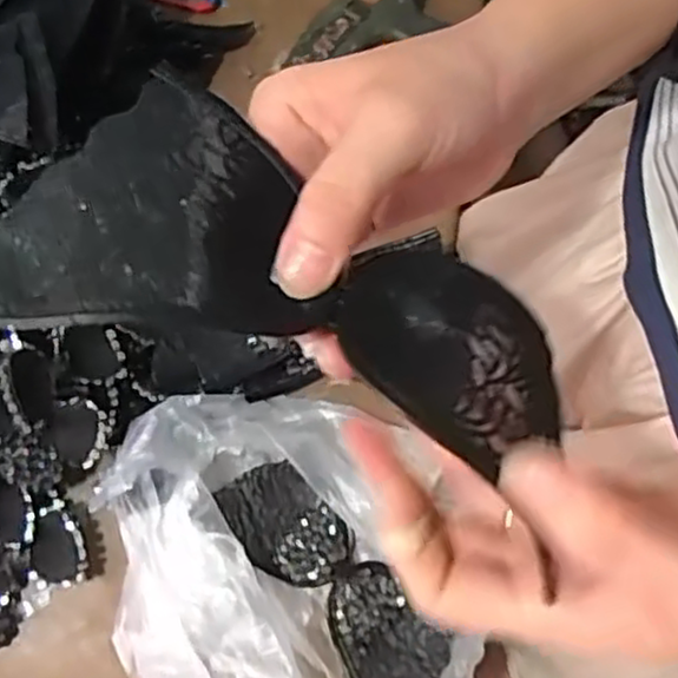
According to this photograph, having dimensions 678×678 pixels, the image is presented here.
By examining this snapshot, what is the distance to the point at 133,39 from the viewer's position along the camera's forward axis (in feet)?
2.051

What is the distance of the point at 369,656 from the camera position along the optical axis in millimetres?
592

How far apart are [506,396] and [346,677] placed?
1.281ft

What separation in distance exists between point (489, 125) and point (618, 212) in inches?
7.40

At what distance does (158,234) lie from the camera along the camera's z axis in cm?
23.3

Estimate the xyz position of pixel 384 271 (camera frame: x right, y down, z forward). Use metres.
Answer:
(0.014, -0.022, 0.269)

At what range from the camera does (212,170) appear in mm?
249

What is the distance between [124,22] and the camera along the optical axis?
2.002 ft

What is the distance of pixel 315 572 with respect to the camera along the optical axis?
0.597 m

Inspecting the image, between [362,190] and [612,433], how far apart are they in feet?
0.889

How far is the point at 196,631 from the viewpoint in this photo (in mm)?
554

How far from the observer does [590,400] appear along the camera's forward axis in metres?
0.480

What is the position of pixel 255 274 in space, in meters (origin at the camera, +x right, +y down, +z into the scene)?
(-0.026, -0.020, 0.247)

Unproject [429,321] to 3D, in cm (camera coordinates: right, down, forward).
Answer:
(2.7, -0.6, 26.4)

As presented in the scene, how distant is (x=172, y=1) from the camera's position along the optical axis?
731 mm
